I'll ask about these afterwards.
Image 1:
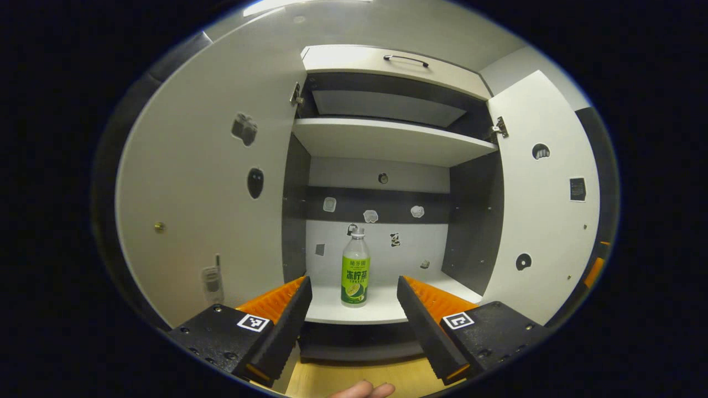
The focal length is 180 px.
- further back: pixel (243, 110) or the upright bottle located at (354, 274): The upright bottle located at (354, 274).
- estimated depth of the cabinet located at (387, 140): 37.5 cm.
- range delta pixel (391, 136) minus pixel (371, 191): -18.2 cm.
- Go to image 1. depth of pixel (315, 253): 51.5 cm.
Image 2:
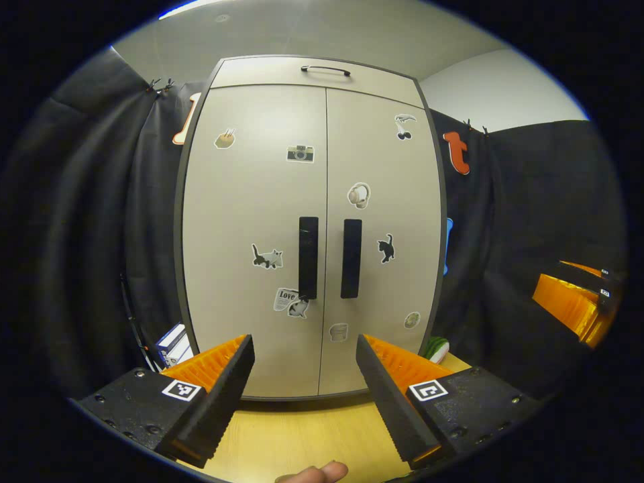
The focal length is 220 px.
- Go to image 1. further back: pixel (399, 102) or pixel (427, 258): Pixel (427, 258).
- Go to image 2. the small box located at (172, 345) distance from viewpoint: 38.5 cm.
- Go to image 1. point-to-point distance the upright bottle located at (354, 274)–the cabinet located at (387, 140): 33.8 cm.
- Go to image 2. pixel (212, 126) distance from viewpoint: 30.3 cm.
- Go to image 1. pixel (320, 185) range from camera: 52.4 cm.
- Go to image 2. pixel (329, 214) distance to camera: 35.8 cm.
